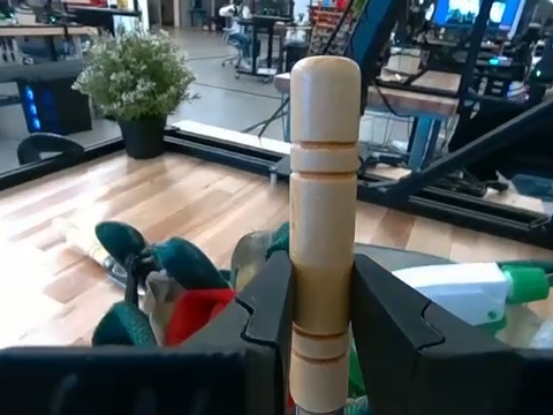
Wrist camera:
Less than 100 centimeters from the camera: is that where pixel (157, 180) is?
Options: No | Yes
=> Yes
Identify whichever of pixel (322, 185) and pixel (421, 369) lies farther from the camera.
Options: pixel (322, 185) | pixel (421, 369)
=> pixel (322, 185)
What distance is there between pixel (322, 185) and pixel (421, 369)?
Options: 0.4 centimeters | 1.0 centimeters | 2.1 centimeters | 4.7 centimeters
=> 4.7 centimeters
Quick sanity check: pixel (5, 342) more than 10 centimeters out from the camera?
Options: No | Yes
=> Yes
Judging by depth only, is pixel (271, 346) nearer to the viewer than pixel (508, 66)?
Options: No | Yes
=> Yes
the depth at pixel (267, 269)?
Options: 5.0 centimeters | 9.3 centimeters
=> 9.3 centimeters
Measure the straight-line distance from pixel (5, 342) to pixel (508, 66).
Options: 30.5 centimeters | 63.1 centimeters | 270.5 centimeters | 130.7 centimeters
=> 270.5 centimeters
